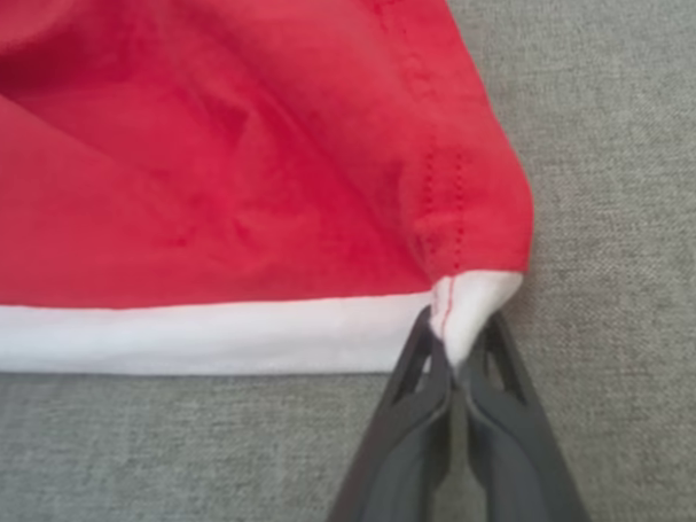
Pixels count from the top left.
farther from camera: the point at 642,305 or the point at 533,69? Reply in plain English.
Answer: The point at 533,69, by depth.
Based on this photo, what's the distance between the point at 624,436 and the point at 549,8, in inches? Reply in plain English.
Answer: About 5.0 in apart.
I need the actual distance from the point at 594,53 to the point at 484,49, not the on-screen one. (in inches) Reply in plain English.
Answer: About 1.2 in, straight-line.
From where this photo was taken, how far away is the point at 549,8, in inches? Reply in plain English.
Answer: That's 6.2 in.
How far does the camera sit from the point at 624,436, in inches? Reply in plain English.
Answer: The camera is 3.2 in from the point at 624,436.
